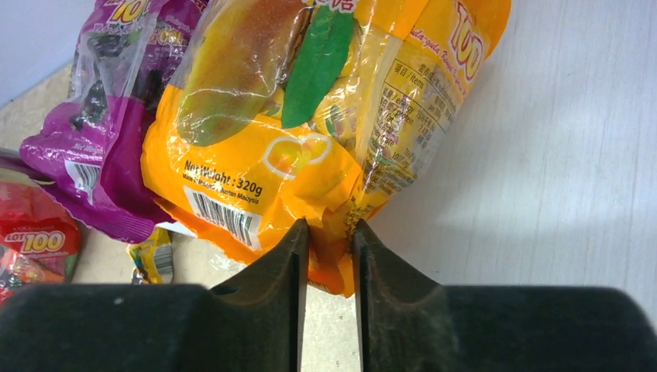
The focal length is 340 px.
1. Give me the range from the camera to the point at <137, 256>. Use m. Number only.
0.299
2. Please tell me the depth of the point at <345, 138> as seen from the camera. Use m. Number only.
0.125
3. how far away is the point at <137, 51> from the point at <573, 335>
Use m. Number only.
0.224
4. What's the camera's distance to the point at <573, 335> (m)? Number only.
0.031
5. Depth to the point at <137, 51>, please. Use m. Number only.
0.187
